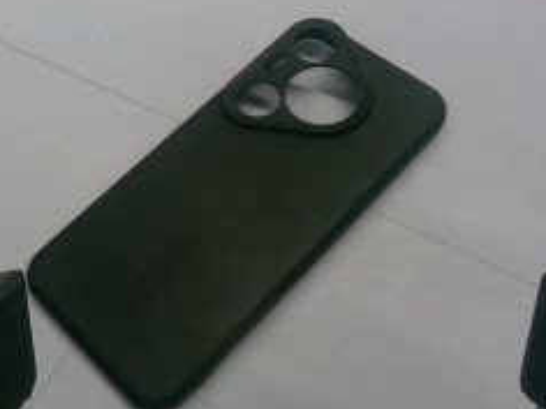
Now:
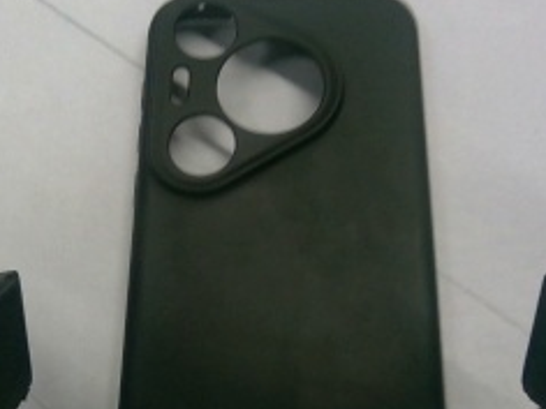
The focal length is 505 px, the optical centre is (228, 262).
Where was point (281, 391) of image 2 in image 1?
[155, 236]
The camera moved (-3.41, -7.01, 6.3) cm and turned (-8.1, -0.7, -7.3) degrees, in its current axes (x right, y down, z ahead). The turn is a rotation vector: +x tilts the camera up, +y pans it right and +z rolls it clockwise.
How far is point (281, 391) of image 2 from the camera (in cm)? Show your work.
Same point in image 1: (155, 236)
Lens distortion: small
With the camera's turn undone = (155, 236) rotated by (8.1, 0.7, 7.3) degrees = (169, 155)
Shift in y = 155 − 391 = -236 px
Pixels from centre = 155 − 262 = -107 px
Depth = (focal length × move down − pixels from centre × move ahead) ÷ shift = (505 × (-7.01) − (-107) × 6.3) ÷ (-236) = (-3540.05 − (-674.1)) ÷ (-236) = -2865.95 ÷ (-236) = 12.1 cm
